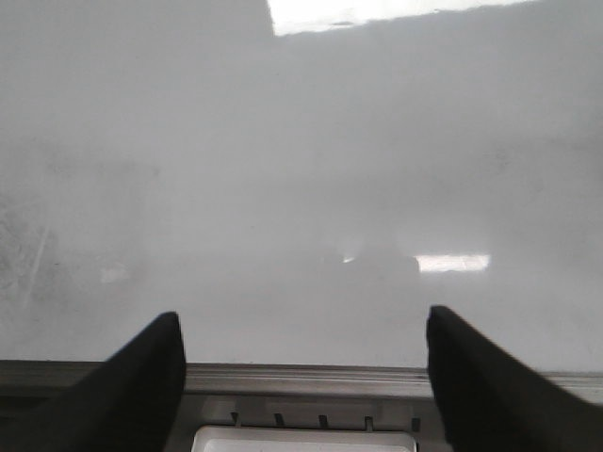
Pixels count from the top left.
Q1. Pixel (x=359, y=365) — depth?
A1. 29.5 cm

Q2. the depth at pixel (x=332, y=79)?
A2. 30.3 cm

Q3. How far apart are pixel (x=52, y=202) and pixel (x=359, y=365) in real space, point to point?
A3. 24.5 cm

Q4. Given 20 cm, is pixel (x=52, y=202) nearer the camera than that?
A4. no

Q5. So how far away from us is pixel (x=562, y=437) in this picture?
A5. 6.2 cm

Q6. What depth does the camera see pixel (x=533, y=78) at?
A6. 28.3 cm

